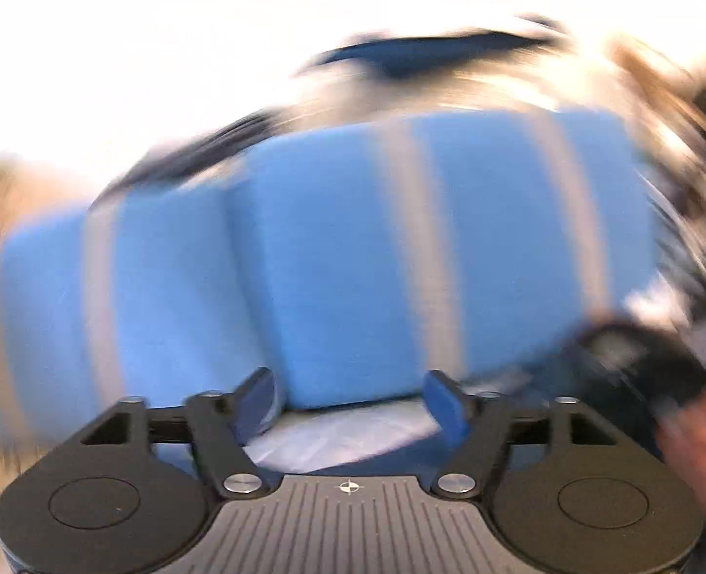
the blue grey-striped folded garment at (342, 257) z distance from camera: 366 millimetres.
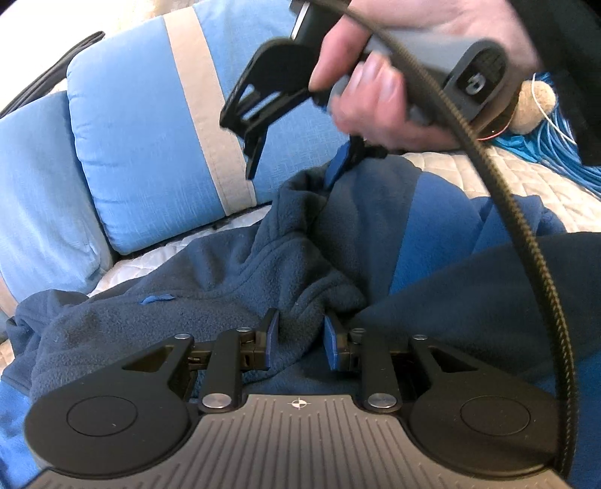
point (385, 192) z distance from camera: 190 millimetres.
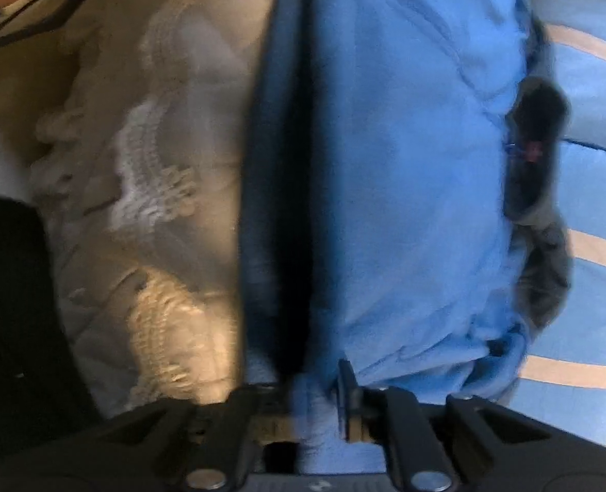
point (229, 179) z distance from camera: 152 millimetres.
